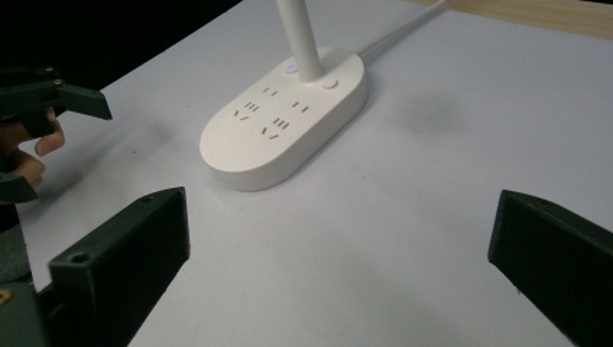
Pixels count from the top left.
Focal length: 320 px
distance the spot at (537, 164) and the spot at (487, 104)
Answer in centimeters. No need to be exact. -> The spot at (487, 104) lies at a distance from the spot at (537, 164) of about 7 centimeters.
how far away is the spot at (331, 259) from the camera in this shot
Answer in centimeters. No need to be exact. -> The spot at (331, 259) sits 22 centimeters from the camera.
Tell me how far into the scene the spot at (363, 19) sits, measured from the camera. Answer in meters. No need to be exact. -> From where the picture was taken, the spot at (363, 19) is about 0.40 meters away.
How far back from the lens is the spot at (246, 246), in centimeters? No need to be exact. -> The camera sees the spot at (246, 246) at a depth of 25 centimeters.
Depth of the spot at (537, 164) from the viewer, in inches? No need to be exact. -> From where the picture was taken, the spot at (537, 164) is about 9 inches away.
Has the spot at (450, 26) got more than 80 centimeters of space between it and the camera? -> No.
